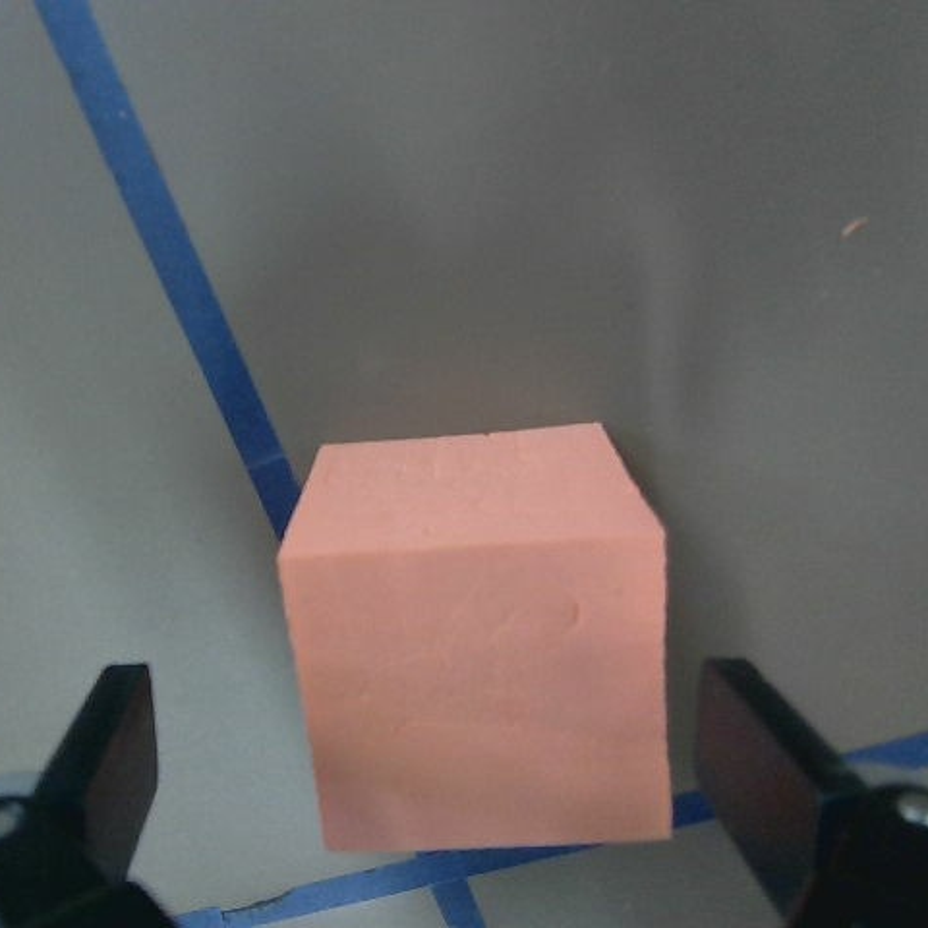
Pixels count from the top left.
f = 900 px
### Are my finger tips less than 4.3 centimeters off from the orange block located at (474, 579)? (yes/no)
yes

